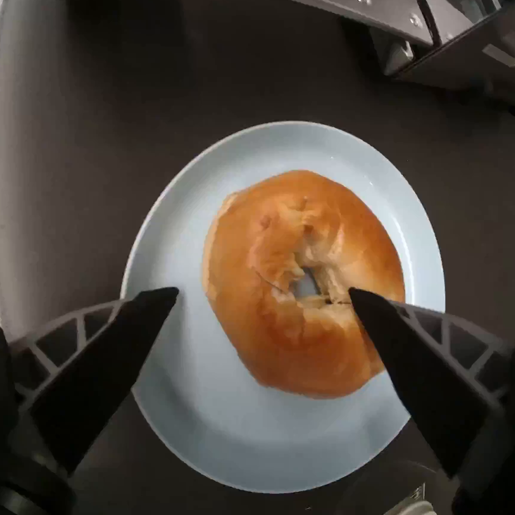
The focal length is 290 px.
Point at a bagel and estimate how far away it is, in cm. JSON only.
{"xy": [308, 346], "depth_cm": 10.7}
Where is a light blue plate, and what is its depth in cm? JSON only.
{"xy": [250, 436], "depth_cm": 12.8}
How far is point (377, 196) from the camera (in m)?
0.173
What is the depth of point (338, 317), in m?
0.121
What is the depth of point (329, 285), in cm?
13.5
